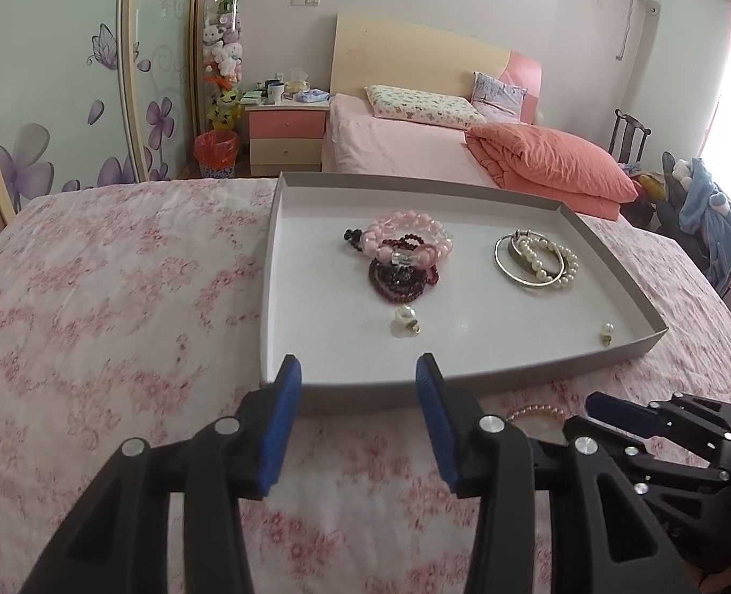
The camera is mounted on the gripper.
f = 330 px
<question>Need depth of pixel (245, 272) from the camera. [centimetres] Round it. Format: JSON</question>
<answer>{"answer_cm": 22}</answer>
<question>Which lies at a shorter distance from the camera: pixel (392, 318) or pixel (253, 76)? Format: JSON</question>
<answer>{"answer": "pixel (392, 318)"}</answer>
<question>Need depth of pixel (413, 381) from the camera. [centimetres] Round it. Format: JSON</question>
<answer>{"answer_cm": 14}</answer>
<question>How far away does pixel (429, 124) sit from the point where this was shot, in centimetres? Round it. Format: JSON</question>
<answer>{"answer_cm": 154}</answer>
